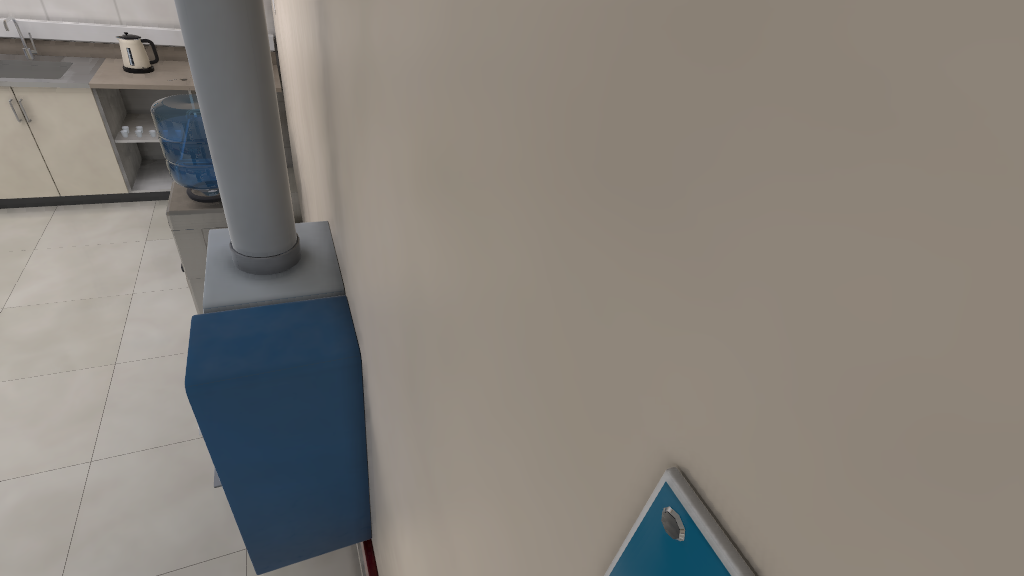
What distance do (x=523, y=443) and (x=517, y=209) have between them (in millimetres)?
98

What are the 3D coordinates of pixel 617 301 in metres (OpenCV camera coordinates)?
(0.028, 0.004, 0.131)

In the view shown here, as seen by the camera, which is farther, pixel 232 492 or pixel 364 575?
pixel 364 575

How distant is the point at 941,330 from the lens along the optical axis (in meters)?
0.065

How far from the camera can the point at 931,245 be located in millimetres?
65

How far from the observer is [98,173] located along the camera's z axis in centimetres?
349.0

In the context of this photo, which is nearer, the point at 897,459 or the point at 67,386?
the point at 897,459

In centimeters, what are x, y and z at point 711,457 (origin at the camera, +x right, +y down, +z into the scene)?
(4.3, 3.7, 10.7)

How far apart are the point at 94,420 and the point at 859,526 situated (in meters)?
3.051

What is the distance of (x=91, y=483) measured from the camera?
207.3cm

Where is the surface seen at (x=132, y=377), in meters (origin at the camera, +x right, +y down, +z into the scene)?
(-1.942, 0.458, 2.514)

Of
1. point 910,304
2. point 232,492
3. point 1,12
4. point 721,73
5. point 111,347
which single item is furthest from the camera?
point 1,12

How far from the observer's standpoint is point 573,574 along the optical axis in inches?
7.04

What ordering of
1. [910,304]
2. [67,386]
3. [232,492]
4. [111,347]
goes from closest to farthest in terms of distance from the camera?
[910,304], [232,492], [67,386], [111,347]

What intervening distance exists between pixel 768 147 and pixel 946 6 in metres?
0.028

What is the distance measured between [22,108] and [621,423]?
4436 mm

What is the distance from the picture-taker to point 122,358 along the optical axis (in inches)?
102.28

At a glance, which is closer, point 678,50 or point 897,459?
point 897,459

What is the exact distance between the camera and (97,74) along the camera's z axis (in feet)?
10.802

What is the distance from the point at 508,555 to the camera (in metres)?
0.245

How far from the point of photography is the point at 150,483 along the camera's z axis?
2.108 meters

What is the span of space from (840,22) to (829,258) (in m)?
0.034

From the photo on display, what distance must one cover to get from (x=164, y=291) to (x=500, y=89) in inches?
140.65
